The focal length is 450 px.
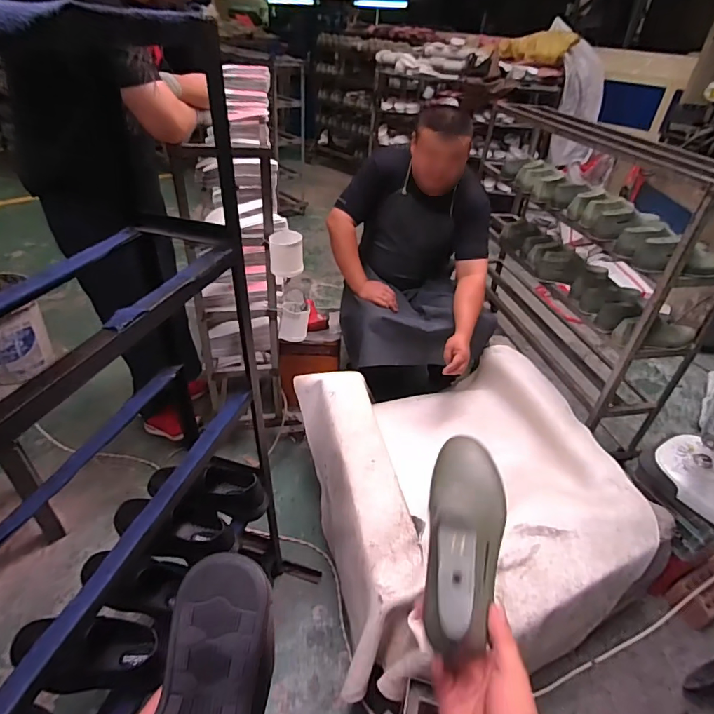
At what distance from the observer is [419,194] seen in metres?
1.551

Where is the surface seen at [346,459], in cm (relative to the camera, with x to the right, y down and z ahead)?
(-2.7, 27.5, 121.3)

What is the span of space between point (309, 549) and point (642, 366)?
6.078 feet

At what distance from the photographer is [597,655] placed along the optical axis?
3.896ft

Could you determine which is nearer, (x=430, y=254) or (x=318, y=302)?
(x=430, y=254)

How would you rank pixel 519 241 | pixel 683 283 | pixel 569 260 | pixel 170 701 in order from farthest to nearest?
pixel 519 241, pixel 569 260, pixel 683 283, pixel 170 701

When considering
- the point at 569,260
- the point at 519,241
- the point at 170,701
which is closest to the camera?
the point at 170,701

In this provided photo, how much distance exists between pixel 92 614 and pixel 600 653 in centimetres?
122.7

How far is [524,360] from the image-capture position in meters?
1.583

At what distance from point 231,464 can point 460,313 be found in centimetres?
87.9

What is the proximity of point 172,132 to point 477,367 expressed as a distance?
1267mm

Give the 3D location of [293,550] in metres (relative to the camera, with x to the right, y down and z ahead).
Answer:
(-0.190, 0.579, 1.351)

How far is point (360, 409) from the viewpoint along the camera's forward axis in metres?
1.369

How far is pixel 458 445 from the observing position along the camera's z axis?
0.591 metres

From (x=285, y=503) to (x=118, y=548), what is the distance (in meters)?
0.894

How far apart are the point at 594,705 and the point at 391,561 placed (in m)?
0.656

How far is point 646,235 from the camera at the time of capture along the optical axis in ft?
4.044

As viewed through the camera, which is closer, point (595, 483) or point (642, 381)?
point (595, 483)

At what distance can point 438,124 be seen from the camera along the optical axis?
1.384 meters

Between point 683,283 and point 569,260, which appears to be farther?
point 569,260

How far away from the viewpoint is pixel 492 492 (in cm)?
53.0

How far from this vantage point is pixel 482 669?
0.442 metres

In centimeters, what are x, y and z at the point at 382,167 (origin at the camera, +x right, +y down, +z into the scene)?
(8.7, -64.2, 153.2)
